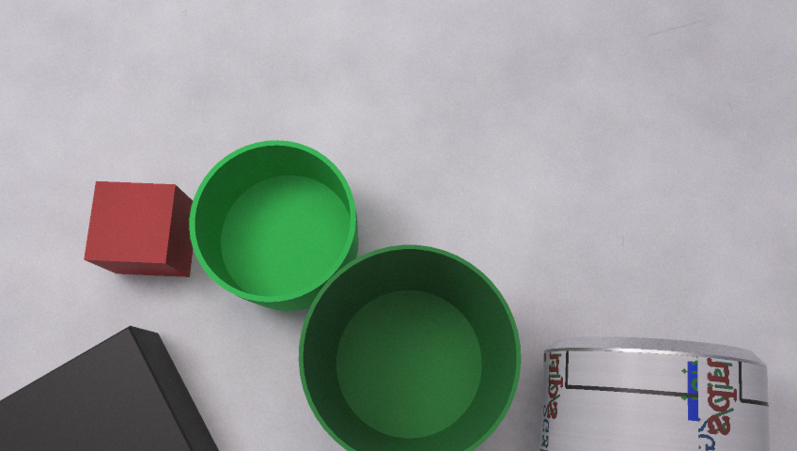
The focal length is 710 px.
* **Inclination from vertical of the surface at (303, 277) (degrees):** 90
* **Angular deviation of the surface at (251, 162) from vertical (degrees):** 2
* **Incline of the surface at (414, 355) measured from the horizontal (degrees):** 0
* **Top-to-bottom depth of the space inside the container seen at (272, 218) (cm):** 3.3
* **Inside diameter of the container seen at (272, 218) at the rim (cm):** 5.7
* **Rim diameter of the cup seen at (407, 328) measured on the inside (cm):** 6.8
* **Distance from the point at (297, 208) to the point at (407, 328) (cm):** 6.8
